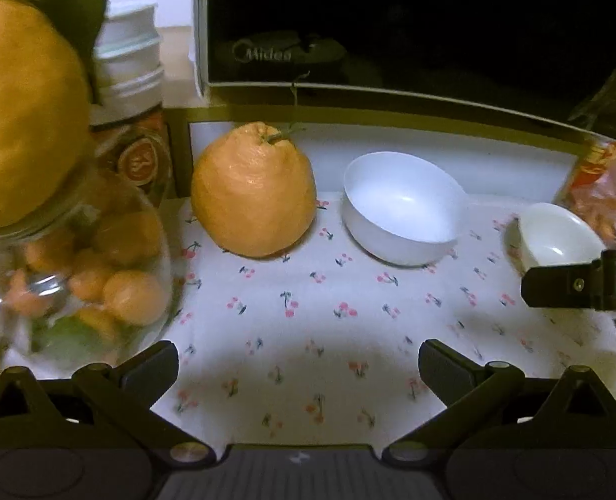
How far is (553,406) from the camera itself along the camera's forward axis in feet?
0.215

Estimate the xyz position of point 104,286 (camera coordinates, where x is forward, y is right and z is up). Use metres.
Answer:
(0.200, -0.123, -0.022)

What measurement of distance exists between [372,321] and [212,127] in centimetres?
20.5

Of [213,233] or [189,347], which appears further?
[213,233]

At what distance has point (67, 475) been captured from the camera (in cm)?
4.4

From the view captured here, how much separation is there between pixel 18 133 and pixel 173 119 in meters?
0.213

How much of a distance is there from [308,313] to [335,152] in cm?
15.9

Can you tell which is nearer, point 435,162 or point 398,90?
point 398,90

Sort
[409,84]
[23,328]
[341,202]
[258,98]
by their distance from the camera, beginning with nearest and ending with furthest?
[23,328] < [409,84] < [258,98] < [341,202]

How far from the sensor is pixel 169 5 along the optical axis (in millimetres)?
434

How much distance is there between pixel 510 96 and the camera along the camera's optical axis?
9.97 inches

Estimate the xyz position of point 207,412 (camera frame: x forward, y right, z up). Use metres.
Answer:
(0.197, -0.058, -0.095)

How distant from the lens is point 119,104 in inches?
7.89

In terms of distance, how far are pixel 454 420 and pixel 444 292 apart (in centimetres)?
22.6

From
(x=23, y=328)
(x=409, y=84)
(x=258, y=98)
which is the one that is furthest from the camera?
(x=258, y=98)

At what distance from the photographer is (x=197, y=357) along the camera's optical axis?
0.718 ft

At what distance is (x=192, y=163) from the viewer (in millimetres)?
318

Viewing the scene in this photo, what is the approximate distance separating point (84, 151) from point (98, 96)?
4.5 cm

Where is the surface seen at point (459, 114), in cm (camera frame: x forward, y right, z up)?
(32.5, 14.9, 13.2)

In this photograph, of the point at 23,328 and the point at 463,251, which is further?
the point at 463,251

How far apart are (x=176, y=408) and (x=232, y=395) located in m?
0.035

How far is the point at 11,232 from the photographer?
123 mm

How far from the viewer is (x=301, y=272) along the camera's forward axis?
27.7cm
